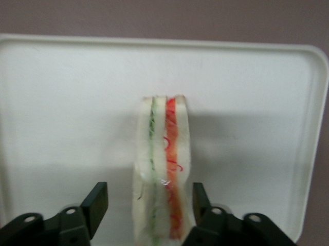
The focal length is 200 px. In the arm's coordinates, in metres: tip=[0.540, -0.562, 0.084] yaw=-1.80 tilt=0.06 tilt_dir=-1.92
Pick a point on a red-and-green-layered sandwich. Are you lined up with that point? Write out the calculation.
Red-and-green-layered sandwich: at (163, 174)
Where the gripper would land: (151, 181)
Gap right in the picture ≈ 0.011 m
Gap up in the picture ≈ 0.006 m
Picture right, in the arm's axes = (cos(yaw), sin(yaw)) = (cos(-1.80), sin(-1.80)) = (-0.227, -0.974)
Picture up, in the arm's axes = (-sin(yaw), cos(yaw)) = (0.974, -0.227)
Move = gap right × picture right + gap up × picture up = 0.011 × (-0.227, -0.974) + 0.006 × (0.974, -0.227) = (0.003, -0.012) m
Goal = tip + move = (0.540, -0.562) + (0.003, -0.012) = (0.543, -0.574) m
Distance to move = √(0.003² + (-0.012)²) = 0.012 m
Lined up (within 0.02 m)? 0.012 < 0.02, so yes
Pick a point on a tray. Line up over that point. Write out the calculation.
Tray: at (61, 103)
Where the gripper would land: (151, 181)
Gap right in the picture ≈ -0.098 m
Gap up in the picture ≈ 0.068 m
Picture right, in the arm's axes = (cos(yaw), sin(yaw)) = (cos(-1.80), sin(-1.80)) = (-0.227, -0.974)
Picture up, in the arm's axes = (-sin(yaw), cos(yaw)) = (0.974, -0.227)
Move = gap right × picture right + gap up × picture up = -0.098 × (-0.227, -0.974) + 0.068 × (0.974, -0.227) = (0.088, 0.080) m
Goal = tip + move = (0.540, -0.562) + (0.088, 0.080) = (0.628, -0.482) m
Distance to move = √(0.088² + 0.080²) = 0.119 m
Lined up already (within 0.02 m)? 0.119 ≥ 0.02, so no
